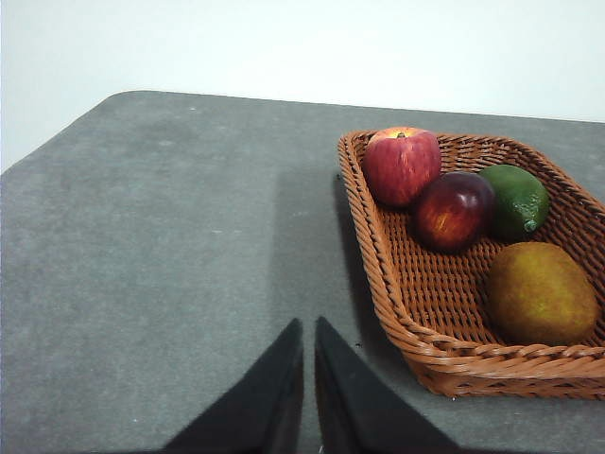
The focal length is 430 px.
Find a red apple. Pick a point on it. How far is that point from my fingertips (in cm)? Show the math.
Where the fingertips would meet: at (313, 330), depth ≈ 12.3 cm
Red apple: at (402, 165), depth ≈ 36.5 cm
Ahead = object depth - fingertip depth = 36.5 - 12.3 = 24.2 cm
Right of the fingertips ≈ 7.8 cm
Down from the fingertips ≈ -8.2 cm
Straight-line distance = √(ahead² + right² + down²) = √(24.2² + 7.8² + (-8.2)²) = 26.7 cm
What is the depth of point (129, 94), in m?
0.68
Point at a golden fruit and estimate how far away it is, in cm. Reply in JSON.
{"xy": [542, 293], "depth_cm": 24.9}
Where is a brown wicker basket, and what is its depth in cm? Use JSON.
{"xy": [382, 248], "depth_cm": 25.5}
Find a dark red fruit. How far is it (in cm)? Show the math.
Position in the image: (452, 210)
Opposite edges: (420, 240), (488, 182)
Apparent span = √((488 - 420)² + (240 - 182)²) = 89 px
Real span ≈ 6.8 cm
Depth = focal length × real span / apparent span = 430 × 6.8 / 89 = 32.9 cm
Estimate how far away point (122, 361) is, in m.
0.25
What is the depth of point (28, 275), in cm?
30.4
